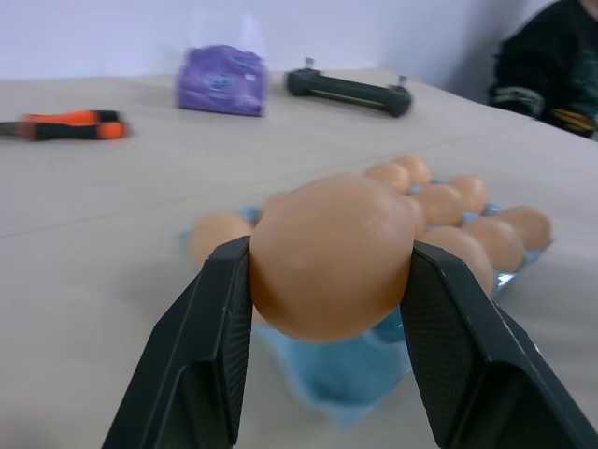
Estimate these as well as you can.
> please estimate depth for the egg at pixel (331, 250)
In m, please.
About 0.084 m
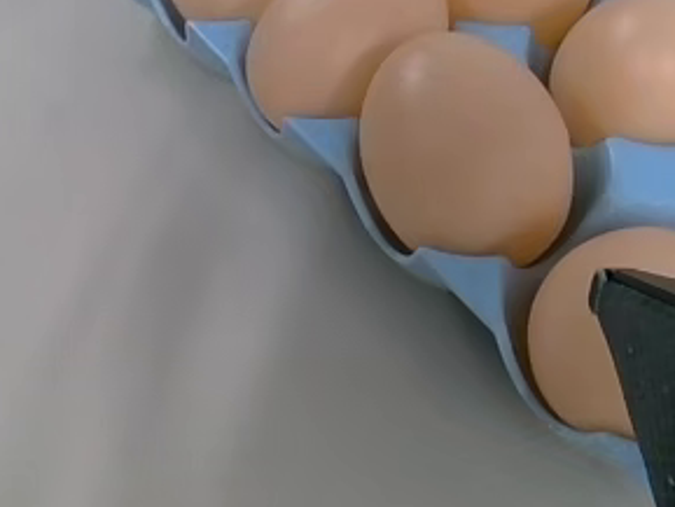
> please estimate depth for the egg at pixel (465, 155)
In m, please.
About 0.177 m
